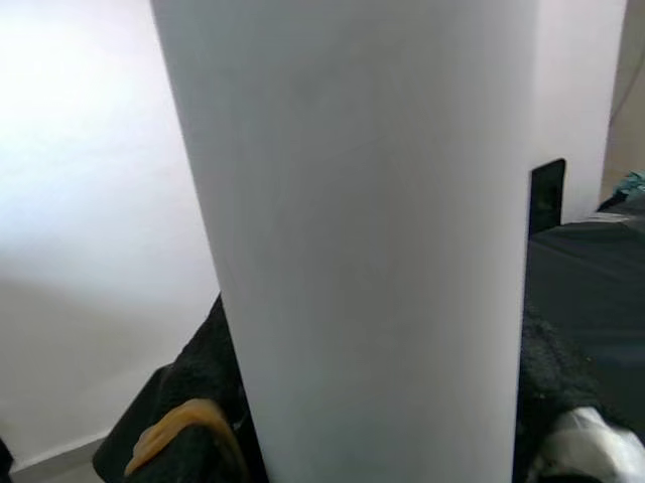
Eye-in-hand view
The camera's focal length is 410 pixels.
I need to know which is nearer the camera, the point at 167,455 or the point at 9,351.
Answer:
the point at 167,455
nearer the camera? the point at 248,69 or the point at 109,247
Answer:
the point at 248,69
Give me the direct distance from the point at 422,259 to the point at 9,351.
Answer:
0.980 metres
